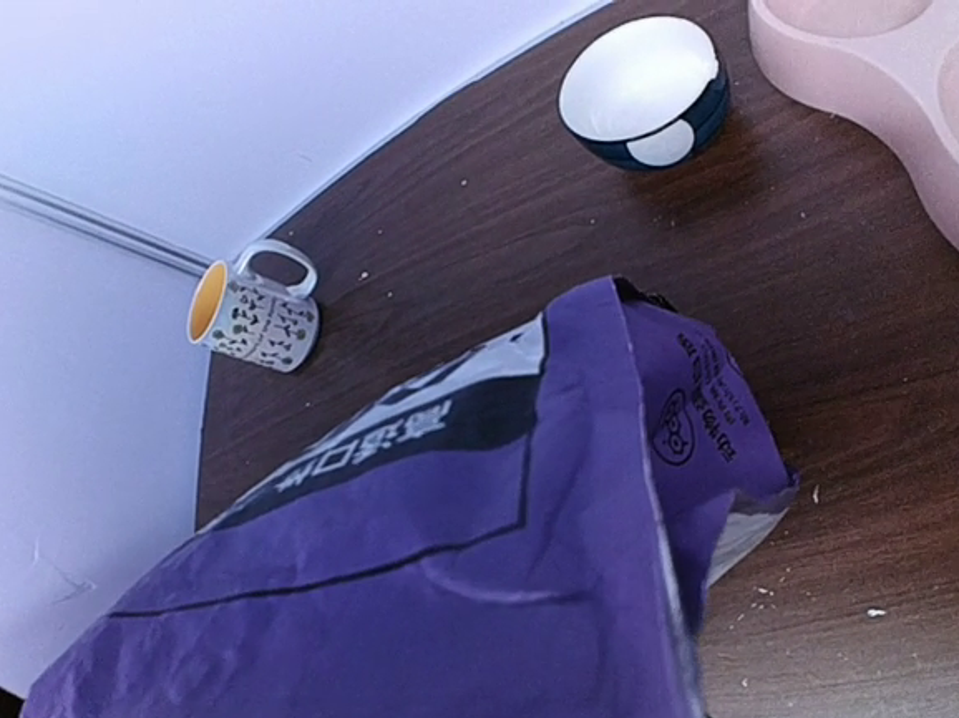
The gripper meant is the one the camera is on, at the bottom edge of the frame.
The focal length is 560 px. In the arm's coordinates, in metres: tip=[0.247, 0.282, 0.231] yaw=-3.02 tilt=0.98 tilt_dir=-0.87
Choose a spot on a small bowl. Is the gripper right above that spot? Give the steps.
Small bowl: at (646, 92)
Where the gripper would land: (763, 610)
Offset right in the image ≈ -0.003 m
Offset up in the image ≈ 0.338 m
Image right, in the arm's axes = (cos(yaw), sin(yaw)) = (cos(-3.02), sin(-3.02)) = (-0.993, -0.121)
Image up, in the arm's axes = (-sin(yaw), cos(yaw)) = (0.121, -0.993)
Move = offset right × image right + offset up × image up = -0.003 × (-0.993, -0.121) + 0.338 × (0.121, -0.993) = (0.044, -0.335) m
Target = tip + move = (0.247, 0.282) + (0.044, -0.335) = (0.291, -0.053) m
Distance to move = √(0.044² + (-0.335)²) = 0.338 m
Lined up (within 0.02 m)? 0.338 ≥ 0.02, so no
